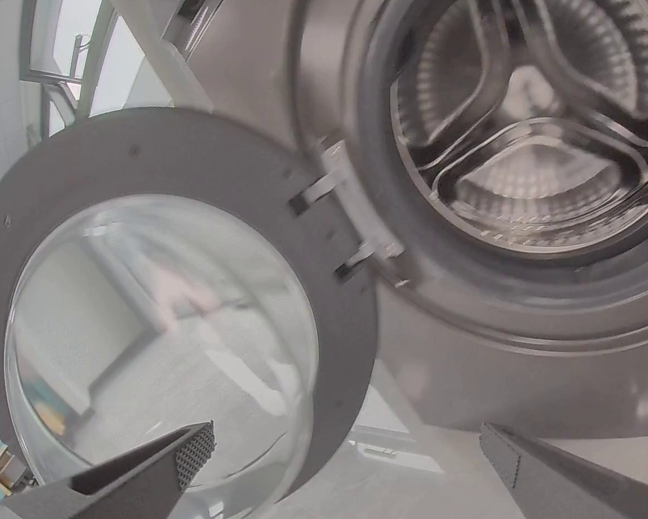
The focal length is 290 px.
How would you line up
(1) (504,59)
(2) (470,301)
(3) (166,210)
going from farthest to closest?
(1) (504,59) > (2) (470,301) > (3) (166,210)

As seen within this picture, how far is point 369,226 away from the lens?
0.298 m

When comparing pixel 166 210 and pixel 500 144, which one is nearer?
pixel 166 210

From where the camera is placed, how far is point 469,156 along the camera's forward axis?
1.516 ft

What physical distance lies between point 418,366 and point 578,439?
0.966ft

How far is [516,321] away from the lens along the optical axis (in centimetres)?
26.1

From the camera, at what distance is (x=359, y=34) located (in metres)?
0.197

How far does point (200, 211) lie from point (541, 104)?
0.488 m

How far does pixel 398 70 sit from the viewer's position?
205 millimetres

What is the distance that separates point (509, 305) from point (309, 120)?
269mm

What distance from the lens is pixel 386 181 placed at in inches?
10.26

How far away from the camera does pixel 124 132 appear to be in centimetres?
19.9

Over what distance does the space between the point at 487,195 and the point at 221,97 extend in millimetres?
440

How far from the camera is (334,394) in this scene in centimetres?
27.8

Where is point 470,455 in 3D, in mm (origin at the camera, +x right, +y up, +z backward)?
(260, -347, -409)

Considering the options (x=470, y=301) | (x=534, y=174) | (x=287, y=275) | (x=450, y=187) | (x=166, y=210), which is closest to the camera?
(x=166, y=210)

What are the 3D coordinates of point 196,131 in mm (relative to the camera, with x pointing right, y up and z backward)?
(-105, 106, -219)

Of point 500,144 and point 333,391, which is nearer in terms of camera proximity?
point 333,391

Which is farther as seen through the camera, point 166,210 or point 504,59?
point 504,59

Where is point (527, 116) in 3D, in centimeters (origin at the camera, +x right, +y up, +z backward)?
(31.5, 23.2, -36.9)

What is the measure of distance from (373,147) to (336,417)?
0.272 m

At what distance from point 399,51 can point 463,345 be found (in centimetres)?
31.4

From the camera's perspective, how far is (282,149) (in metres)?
0.249
